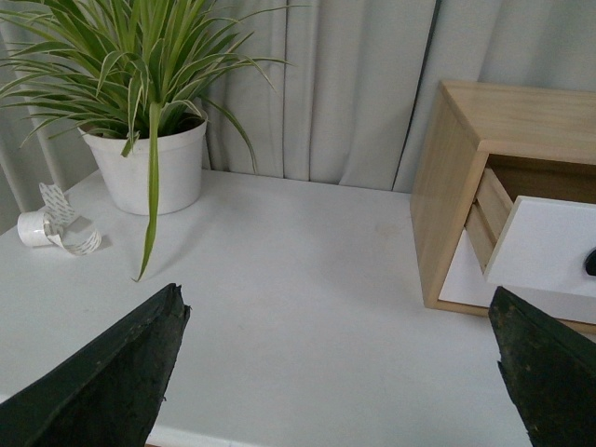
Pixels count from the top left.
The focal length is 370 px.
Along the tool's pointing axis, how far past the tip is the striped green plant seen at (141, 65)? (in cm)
Approximately 32.0 cm.
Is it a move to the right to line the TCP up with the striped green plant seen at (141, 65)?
no
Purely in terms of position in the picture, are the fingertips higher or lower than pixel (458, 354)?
In the picture, the fingertips appear higher than pixel (458, 354).
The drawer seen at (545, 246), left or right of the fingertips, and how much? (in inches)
6.9 in right to line up with the drawer seen at (545, 246).
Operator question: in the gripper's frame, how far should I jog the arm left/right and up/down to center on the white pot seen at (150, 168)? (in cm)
The alignment correction needed for the white pot seen at (150, 168) in gripper coordinates is 18.0 cm left and 8.6 cm down.
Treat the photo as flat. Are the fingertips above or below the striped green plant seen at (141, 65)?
The fingertips appear below the striped green plant seen at (141, 65) in the photo.
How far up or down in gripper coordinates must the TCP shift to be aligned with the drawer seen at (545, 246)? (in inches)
The TCP, moving up or down in the gripper's frame to center on the drawer seen at (545, 246), needs to go 3.2 in down.
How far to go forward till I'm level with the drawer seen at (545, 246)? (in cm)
Close to 15.3 cm.
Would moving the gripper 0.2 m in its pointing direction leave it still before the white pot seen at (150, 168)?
yes
